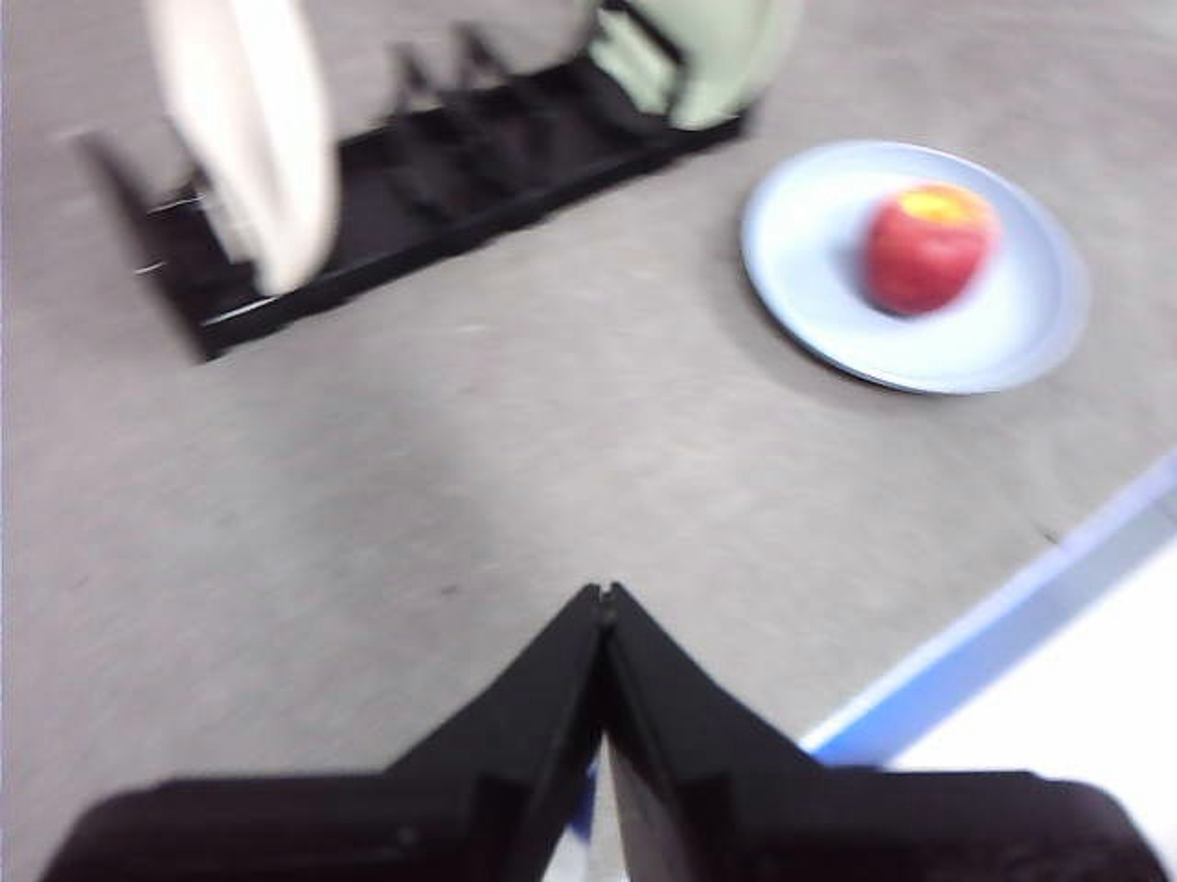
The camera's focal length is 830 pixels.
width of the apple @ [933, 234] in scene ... 0.064 m
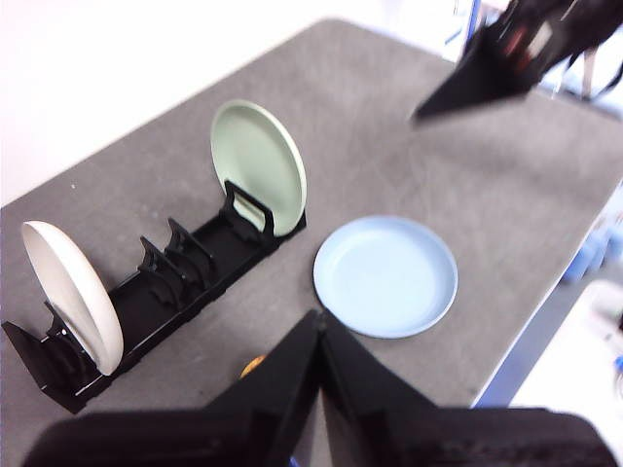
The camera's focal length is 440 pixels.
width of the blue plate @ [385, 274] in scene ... 0.198 m
